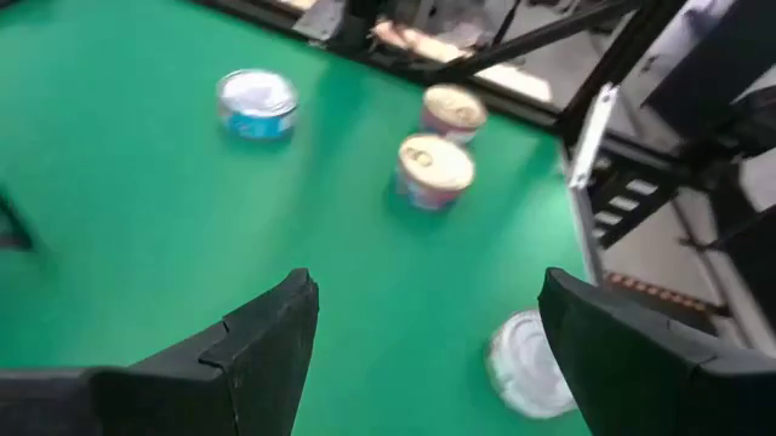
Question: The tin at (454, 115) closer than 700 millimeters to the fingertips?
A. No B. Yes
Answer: B.

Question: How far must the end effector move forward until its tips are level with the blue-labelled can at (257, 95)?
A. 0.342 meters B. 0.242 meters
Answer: A.

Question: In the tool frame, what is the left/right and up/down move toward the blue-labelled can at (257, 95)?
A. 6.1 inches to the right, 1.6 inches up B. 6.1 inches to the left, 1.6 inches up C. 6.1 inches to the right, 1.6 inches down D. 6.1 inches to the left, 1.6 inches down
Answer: B.

